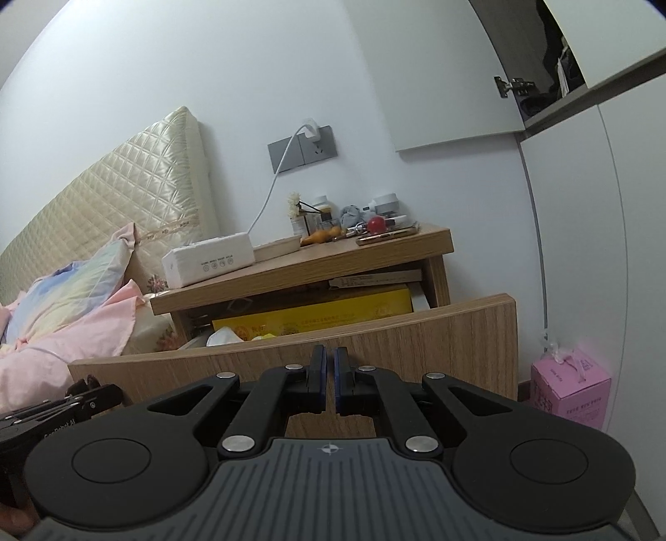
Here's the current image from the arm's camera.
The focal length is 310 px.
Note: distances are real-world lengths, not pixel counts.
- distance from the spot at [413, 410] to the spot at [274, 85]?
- 877 millimetres
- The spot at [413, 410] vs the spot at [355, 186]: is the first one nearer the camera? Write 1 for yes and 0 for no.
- 1
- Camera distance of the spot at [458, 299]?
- 756 millimetres
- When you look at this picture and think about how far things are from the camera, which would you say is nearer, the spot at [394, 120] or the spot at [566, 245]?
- the spot at [566, 245]
